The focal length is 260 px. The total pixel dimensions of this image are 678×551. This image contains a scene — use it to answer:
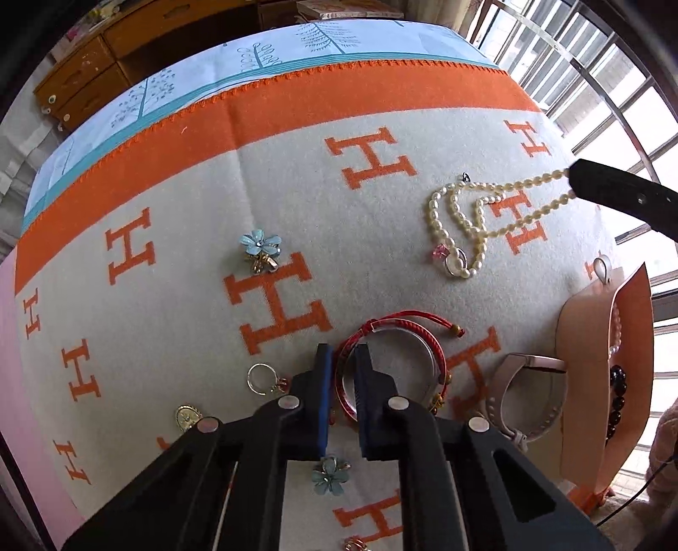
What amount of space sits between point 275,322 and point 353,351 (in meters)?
0.04

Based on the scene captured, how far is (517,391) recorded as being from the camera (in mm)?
129

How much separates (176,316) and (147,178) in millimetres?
110

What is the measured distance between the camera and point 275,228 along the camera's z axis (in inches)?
5.49

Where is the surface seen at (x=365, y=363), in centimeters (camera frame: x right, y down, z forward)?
(1.2, 3.2, 10.6)

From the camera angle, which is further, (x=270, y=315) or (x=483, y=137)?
(x=483, y=137)

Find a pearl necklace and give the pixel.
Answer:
[461, 221]

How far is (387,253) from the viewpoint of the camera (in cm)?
14.0

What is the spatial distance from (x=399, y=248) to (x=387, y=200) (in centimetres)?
3.1

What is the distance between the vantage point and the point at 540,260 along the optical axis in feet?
0.48

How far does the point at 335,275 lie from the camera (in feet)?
0.45

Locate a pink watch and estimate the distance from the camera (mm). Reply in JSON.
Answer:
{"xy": [526, 394], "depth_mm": 129}

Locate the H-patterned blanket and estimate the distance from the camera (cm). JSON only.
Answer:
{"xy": [169, 211], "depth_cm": 13.9}

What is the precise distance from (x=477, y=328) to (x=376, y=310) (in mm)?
63

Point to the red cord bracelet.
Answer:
[393, 364]

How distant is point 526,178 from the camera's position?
0.16 meters

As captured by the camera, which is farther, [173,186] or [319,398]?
[173,186]

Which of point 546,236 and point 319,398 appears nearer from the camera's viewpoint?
point 319,398

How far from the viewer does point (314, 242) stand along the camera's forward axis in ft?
0.46

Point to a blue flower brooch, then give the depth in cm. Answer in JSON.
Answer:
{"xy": [259, 250], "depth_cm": 12.3}

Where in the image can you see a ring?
(263, 378)

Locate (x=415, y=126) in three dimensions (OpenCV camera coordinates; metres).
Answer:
(0.057, -0.118, 0.159)

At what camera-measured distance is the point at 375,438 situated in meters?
0.07
